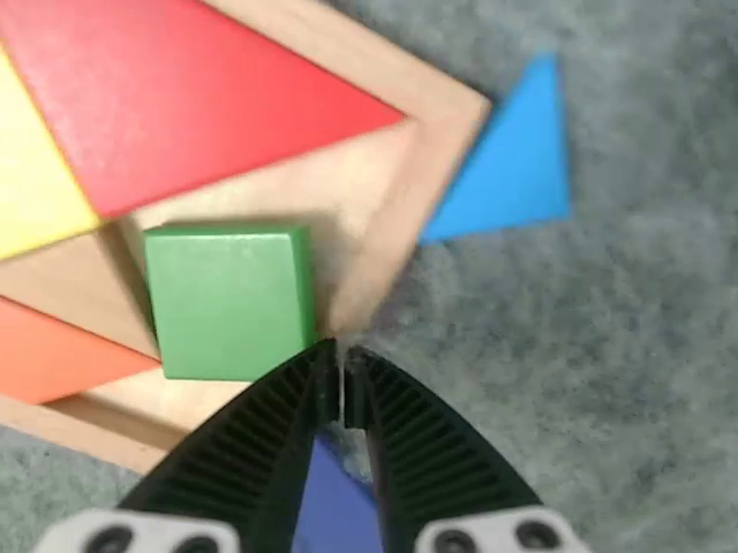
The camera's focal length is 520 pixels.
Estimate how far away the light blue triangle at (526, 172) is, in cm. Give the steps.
Physical span ≈ 2.4 cm
Edges: (477, 143), (570, 198)
Apparent span = sqrt((570 - 477)^2 + (198 - 143)^2) = 108 px
Depth = focal length * physical span / apparent span = 520 * 2.4 / 108 = 11.6 cm
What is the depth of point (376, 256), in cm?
11.8
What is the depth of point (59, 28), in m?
0.100
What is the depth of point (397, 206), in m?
0.114
